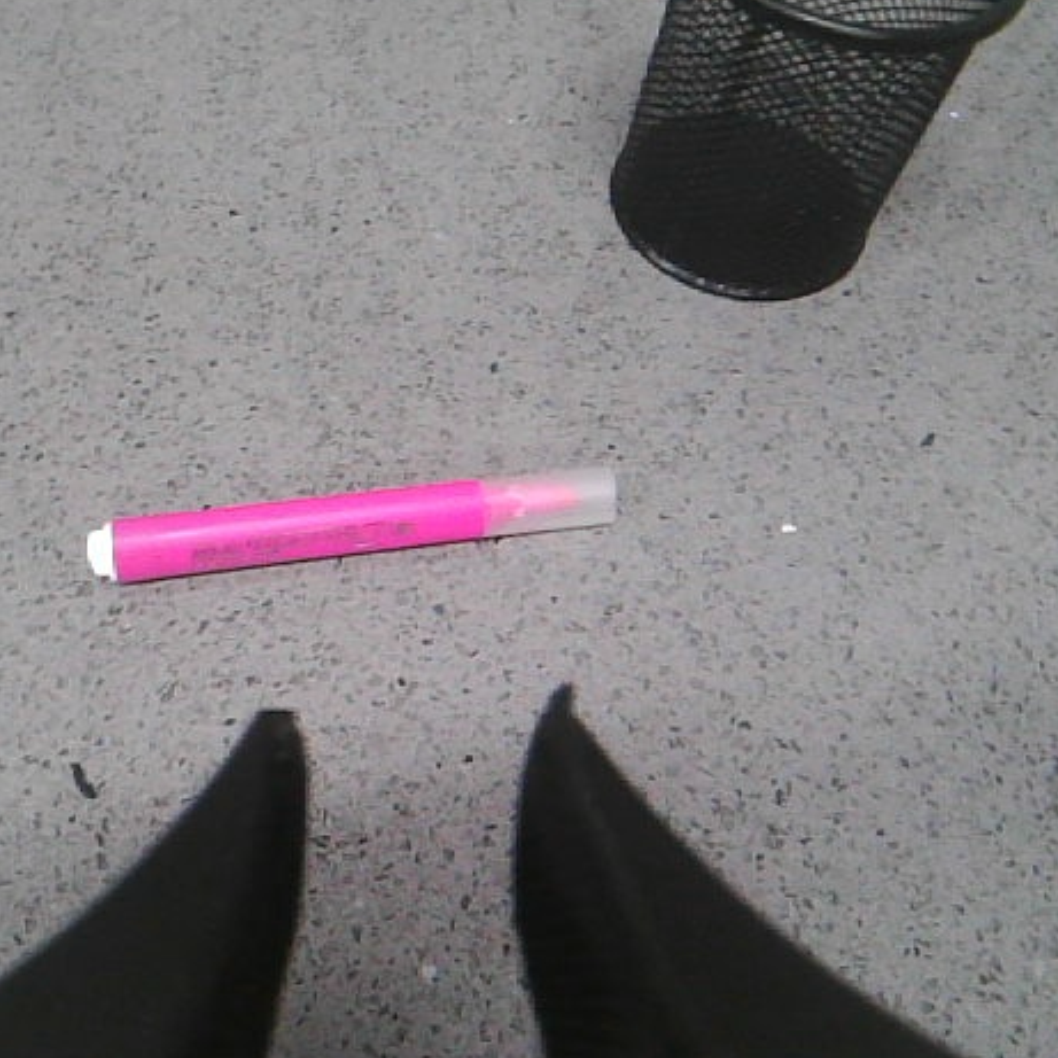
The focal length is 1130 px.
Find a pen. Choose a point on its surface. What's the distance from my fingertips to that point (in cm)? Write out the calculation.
Where the fingertips would meet: pixel (415, 792), depth ≈ 11.6 cm
Pen: pixel (170, 545), depth ≈ 27.4 cm
Forward = object depth − fingertip depth = 27.4 − 11.6 = 15.8 cm
Right of the fingertips ≈ -6.0 cm
Down from the fingertips ≈ -1.5 cm
Straight-line distance = √(forward² + right² + down²) = √(15.8² + (-6.0)² + (-1.5)²) = 17.0 cm
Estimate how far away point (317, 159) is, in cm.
36.6
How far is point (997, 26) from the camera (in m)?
0.27
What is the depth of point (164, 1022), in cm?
6.4
